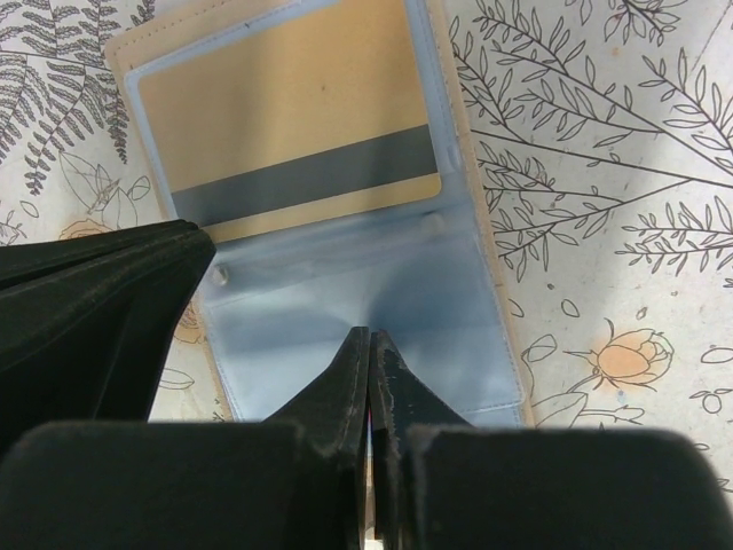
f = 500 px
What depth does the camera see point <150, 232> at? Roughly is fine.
about 14 cm
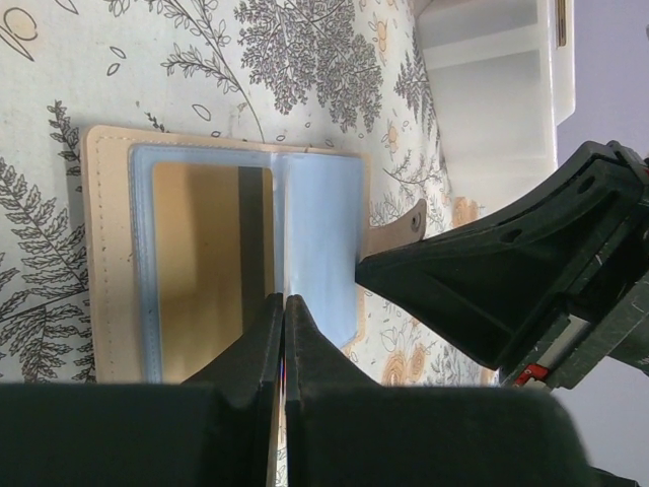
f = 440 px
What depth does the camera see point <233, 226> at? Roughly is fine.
about 16 cm
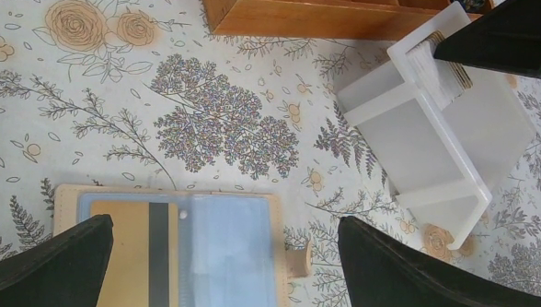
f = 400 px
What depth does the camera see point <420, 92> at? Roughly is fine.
about 31 cm
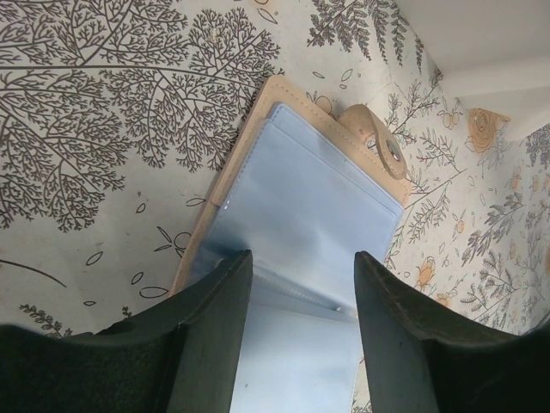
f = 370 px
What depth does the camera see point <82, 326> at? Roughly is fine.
about 12 cm
